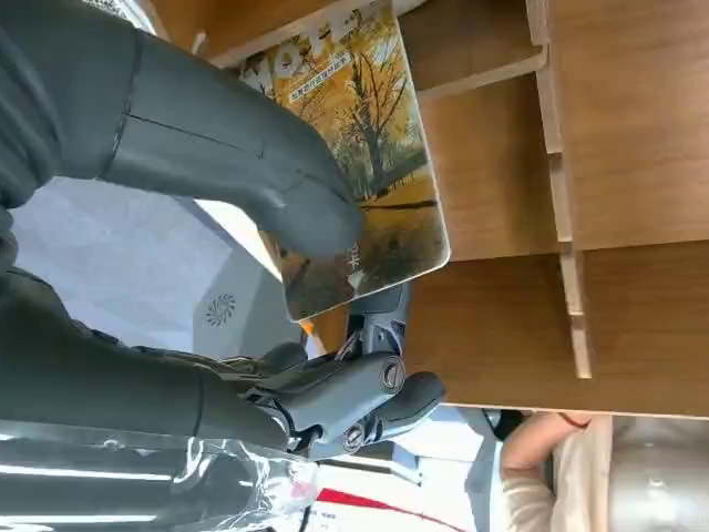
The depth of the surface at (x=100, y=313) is 3129 millimeters.
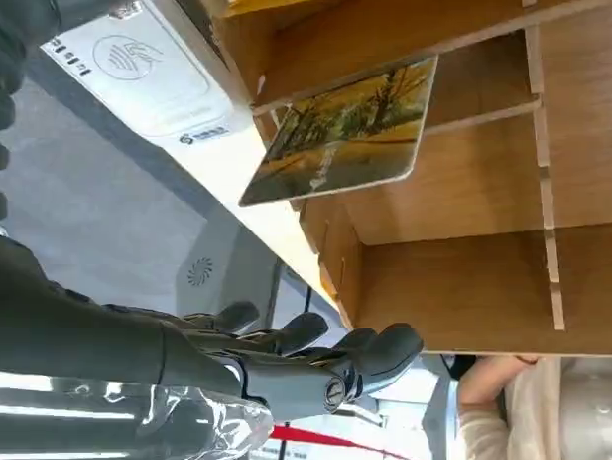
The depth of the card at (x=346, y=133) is 133 millimeters.
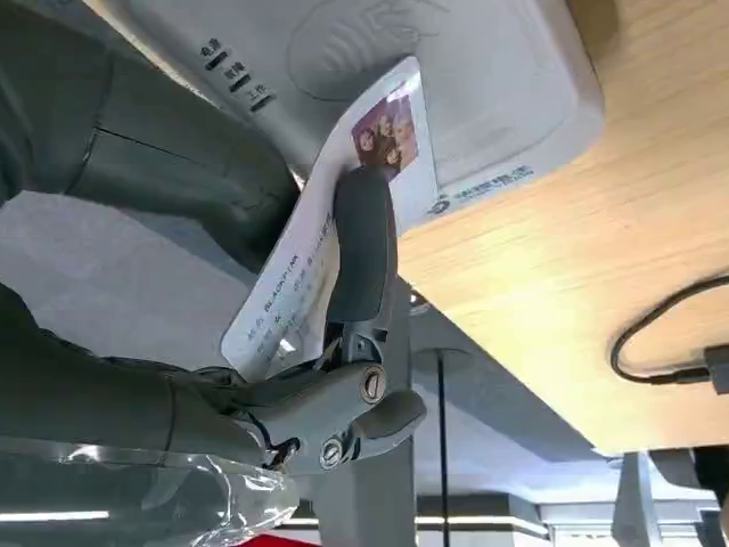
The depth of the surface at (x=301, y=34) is 115 millimeters.
